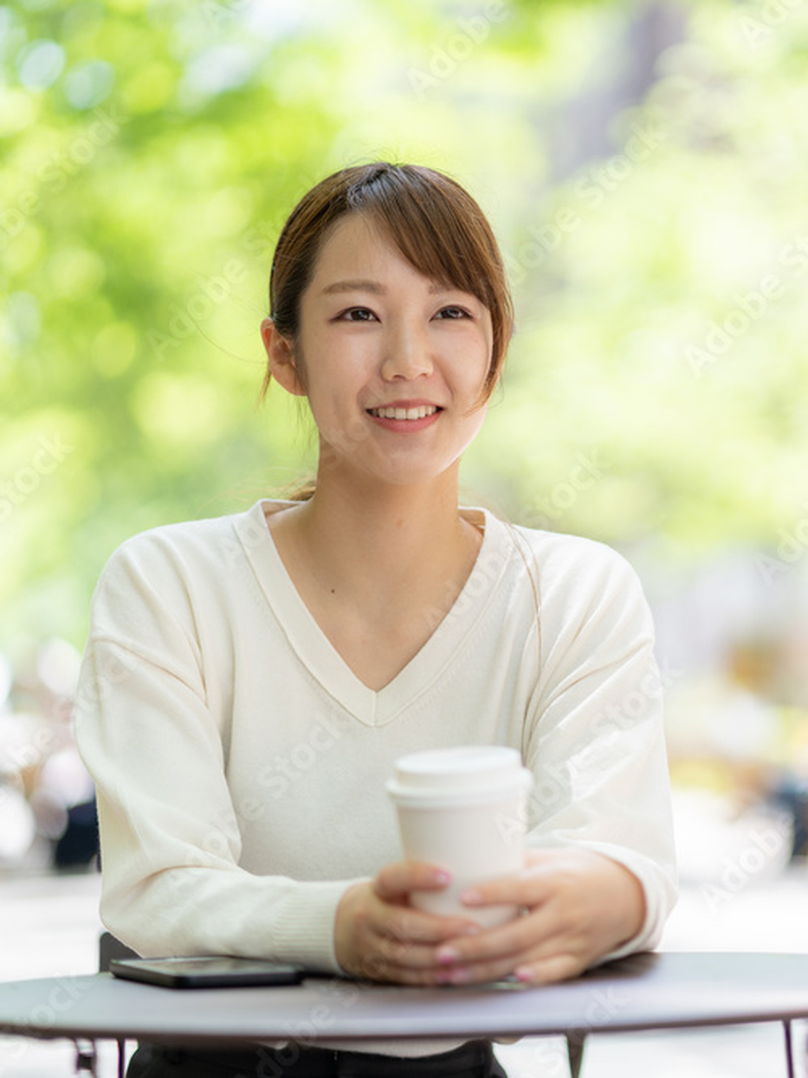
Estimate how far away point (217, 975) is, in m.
2.919
